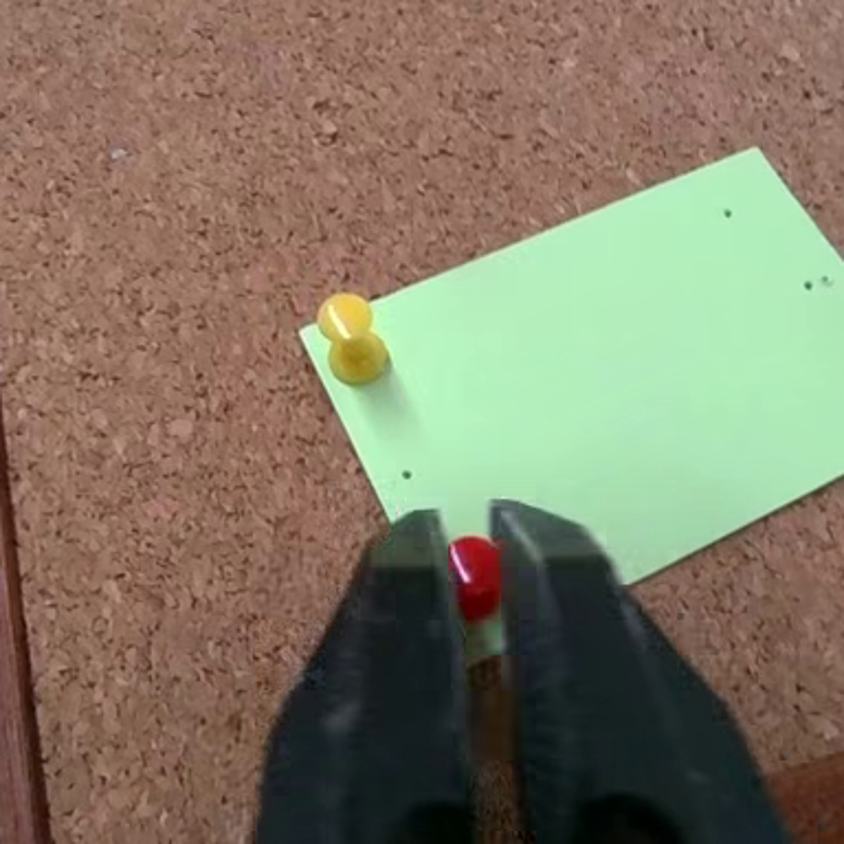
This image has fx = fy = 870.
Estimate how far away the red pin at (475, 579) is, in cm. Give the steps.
Physical size ≈ 1.0 cm
Edges: (475, 537), (475, 623)
Apparent size = 623 − 537 = 86 px
Distance from the camera = focal length × physical size ÷ apparent size = 870 × 1.0 ÷ 86 = 10.1 cm
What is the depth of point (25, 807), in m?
0.095
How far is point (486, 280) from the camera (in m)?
0.125
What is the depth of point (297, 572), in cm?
10.8
